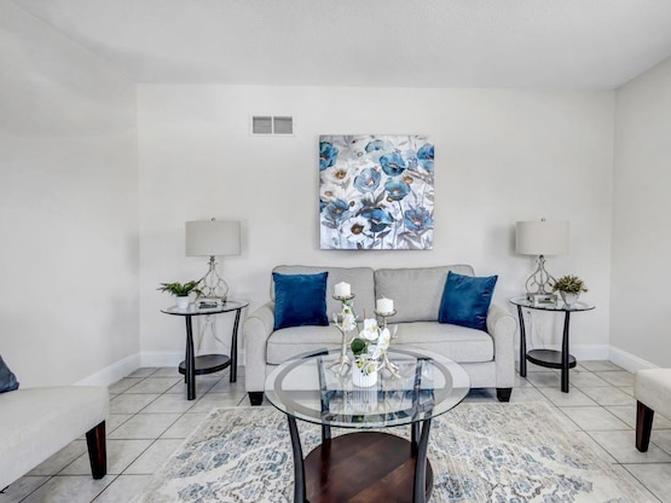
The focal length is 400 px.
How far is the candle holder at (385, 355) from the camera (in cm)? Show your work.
Endpoints: (384, 311), (389, 377)
Physical size ≈ 33.4 cm
Apparent size = √((389 − 384)² + (377 − 311)²) = 66 px
Depth = focal length × physical size / apparent size = 400 × 33.4 / 66 = 202.4 cm
